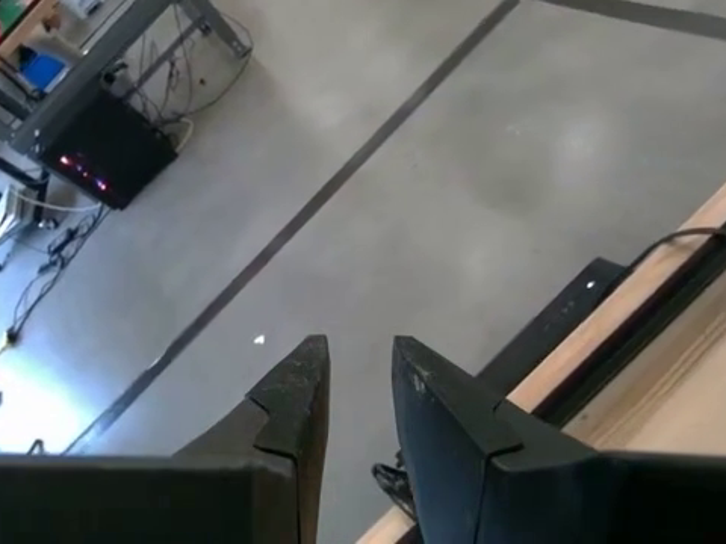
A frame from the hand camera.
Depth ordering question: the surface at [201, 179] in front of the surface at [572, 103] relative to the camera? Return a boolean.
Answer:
False
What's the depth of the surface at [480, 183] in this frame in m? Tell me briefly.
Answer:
1.62 m.
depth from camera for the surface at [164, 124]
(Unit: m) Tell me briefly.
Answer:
Its depth is about 2.84 m.
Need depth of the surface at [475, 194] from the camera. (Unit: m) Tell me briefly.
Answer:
It's about 1.61 m away.
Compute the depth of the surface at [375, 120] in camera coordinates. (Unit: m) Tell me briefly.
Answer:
It's roughly 2.00 m from the lens.
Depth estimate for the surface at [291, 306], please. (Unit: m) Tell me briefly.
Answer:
It's about 1.75 m away.
